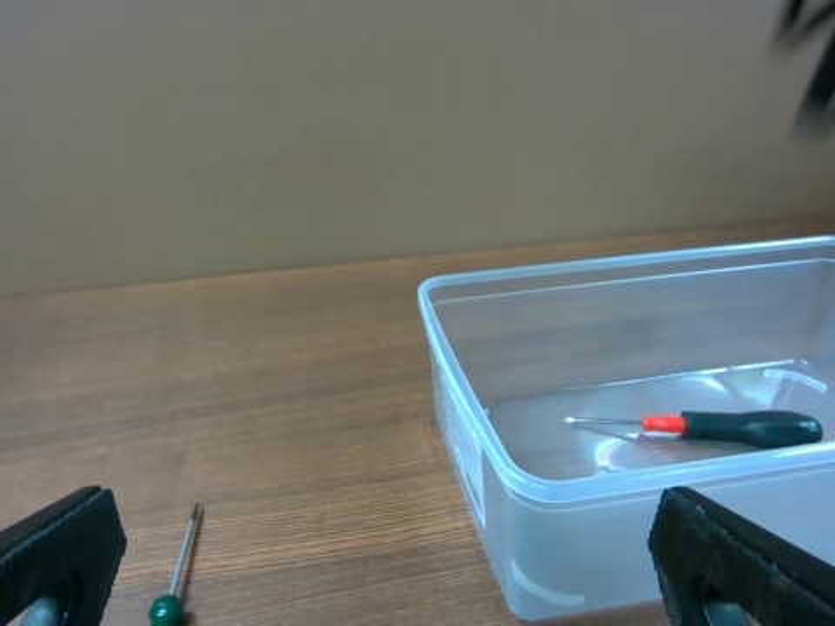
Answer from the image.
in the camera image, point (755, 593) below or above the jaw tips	below
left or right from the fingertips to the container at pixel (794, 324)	right
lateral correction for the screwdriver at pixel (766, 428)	right
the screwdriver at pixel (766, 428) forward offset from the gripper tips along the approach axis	204 millimetres
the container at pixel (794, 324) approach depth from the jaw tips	281 millimetres
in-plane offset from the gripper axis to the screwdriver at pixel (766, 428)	right by 227 millimetres, down by 139 millimetres
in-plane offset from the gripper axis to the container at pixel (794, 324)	right by 284 millimetres, down by 107 millimetres
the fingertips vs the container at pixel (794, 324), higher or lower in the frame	lower
